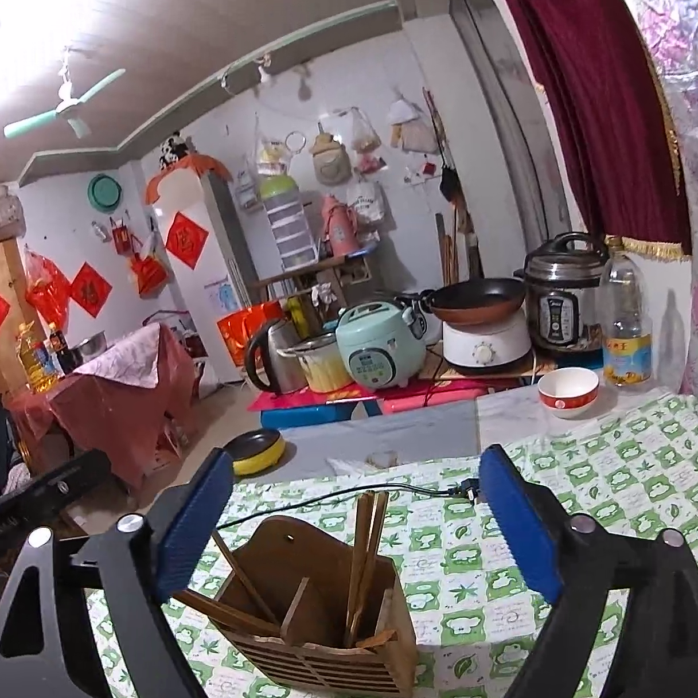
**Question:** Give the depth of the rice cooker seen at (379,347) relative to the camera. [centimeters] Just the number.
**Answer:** 82.8

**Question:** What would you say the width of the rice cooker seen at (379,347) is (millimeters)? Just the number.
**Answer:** 188

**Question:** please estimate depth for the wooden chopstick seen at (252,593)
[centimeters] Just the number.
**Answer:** 24.7

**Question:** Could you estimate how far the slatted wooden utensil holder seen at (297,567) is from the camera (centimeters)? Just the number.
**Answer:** 23.7

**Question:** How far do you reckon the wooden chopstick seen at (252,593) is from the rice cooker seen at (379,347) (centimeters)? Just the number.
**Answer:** 64.0

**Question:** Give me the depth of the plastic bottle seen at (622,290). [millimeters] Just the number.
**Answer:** 510

